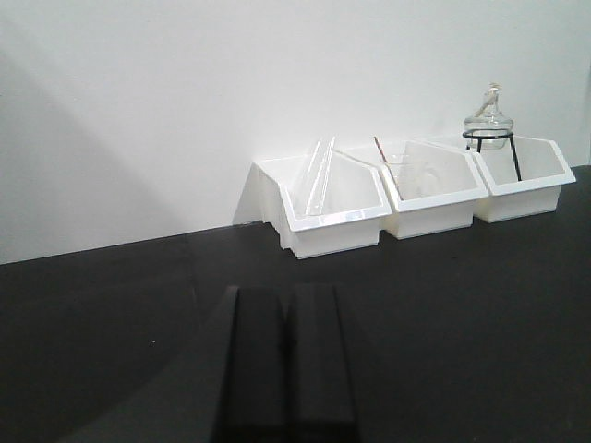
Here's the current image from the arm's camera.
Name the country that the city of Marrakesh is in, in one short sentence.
Marrakesh is in Morocco.
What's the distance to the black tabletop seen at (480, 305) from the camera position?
I'd say 49.3 cm.
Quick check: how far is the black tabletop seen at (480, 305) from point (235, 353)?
Roughly 46.7 cm.
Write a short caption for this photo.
White bins on a dark tabletop
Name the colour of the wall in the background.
White
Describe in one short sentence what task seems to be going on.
The gripper may be about to pick or sort items from the open bins, but it isn't holding anything yet.
